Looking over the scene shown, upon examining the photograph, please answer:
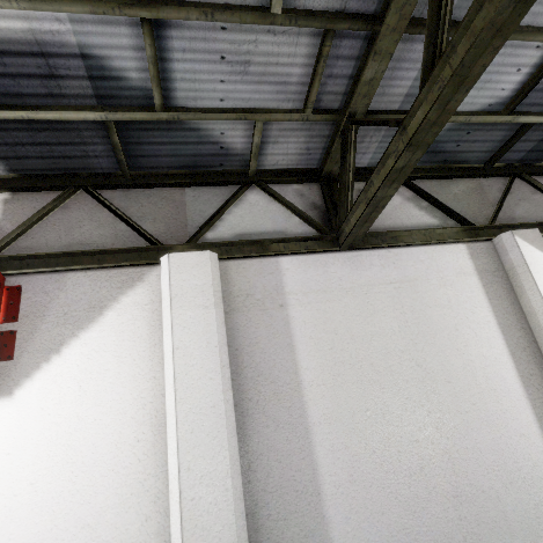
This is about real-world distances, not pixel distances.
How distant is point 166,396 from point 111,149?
256 cm

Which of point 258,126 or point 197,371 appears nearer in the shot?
point 197,371

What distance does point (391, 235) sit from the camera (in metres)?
4.41

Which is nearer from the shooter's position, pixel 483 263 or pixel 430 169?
pixel 483 263

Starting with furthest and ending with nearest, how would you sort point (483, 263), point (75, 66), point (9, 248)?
1. point (483, 263)
2. point (9, 248)
3. point (75, 66)

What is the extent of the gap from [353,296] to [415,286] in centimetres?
76

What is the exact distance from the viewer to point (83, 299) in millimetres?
3595

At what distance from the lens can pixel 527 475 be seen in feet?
11.4

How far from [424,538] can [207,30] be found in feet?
15.0

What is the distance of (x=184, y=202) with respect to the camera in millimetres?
4263

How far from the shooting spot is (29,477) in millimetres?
2955

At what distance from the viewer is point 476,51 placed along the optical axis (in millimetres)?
2061

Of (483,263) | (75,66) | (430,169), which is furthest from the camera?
(430,169)

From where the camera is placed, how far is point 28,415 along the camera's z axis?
10.3ft

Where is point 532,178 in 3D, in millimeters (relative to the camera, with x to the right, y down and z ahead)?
(3683, -1310, 5150)

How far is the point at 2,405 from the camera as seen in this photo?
3133mm

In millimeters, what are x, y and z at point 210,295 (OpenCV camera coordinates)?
(-580, 230, 3541)

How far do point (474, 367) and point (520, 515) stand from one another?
1331 millimetres

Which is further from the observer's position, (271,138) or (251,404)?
(271,138)

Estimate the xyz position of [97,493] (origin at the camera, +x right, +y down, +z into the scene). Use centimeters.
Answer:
(-137, 176, 297)

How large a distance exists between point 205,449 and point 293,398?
3.00ft

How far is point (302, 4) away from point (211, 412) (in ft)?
10.9

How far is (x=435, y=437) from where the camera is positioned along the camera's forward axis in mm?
3517
